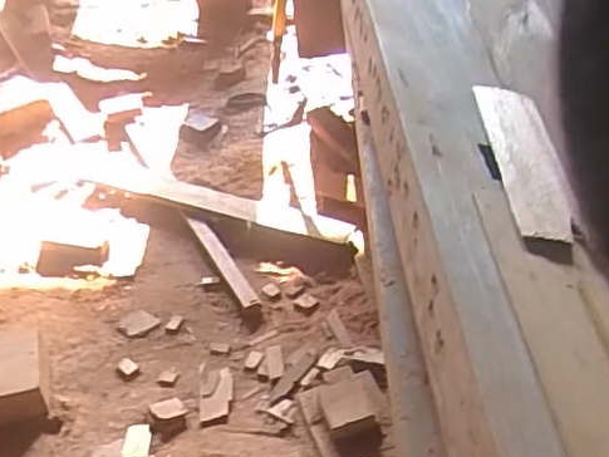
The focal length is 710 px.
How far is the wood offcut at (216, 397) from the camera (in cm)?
88.3
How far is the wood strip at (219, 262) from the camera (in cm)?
105.8
